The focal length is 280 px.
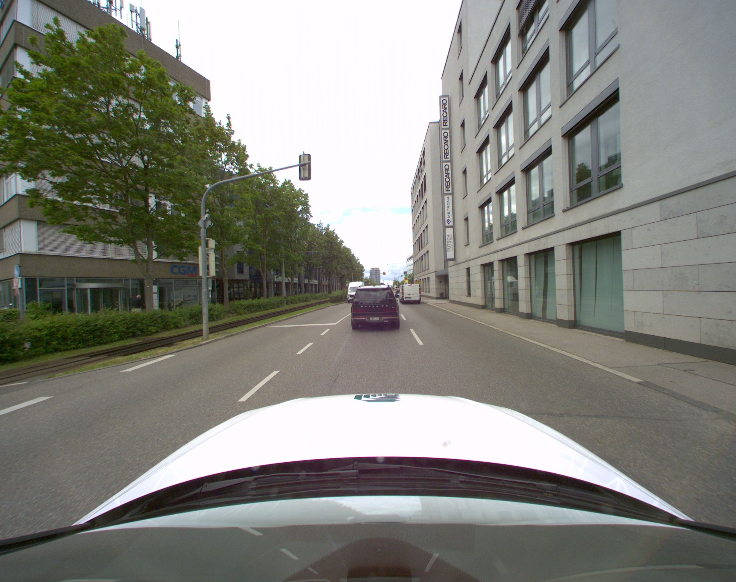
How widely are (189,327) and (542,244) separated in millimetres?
17240

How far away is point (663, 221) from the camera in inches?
232

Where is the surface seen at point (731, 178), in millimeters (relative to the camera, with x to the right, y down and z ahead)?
(6148, -1867, 4723)

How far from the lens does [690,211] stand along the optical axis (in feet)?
17.6

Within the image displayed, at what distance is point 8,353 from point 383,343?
10.3 m

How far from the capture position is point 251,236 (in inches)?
926

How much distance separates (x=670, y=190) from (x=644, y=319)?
111 inches

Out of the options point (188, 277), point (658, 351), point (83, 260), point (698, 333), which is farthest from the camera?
point (188, 277)

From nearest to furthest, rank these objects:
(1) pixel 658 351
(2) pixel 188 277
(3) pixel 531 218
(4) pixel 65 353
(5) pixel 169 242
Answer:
(1) pixel 658 351 < (4) pixel 65 353 < (3) pixel 531 218 < (5) pixel 169 242 < (2) pixel 188 277

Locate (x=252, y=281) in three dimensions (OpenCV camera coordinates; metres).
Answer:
(-15.70, -1.03, 35.95)

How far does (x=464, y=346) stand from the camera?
7162 mm

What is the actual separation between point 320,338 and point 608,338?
807 cm

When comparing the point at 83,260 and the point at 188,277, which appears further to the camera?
the point at 188,277

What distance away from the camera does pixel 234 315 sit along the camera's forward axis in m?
19.7

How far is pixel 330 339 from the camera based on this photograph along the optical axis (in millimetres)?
8665

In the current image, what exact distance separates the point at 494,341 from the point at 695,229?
178 inches

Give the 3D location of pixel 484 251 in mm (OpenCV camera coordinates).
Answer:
(6635, -2213, 16414)

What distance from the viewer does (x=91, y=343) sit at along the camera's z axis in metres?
9.68

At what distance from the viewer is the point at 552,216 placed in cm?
973

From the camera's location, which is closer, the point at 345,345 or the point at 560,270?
the point at 345,345

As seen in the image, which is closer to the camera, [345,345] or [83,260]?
[345,345]

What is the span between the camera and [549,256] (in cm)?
1072

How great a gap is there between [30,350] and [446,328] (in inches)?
517
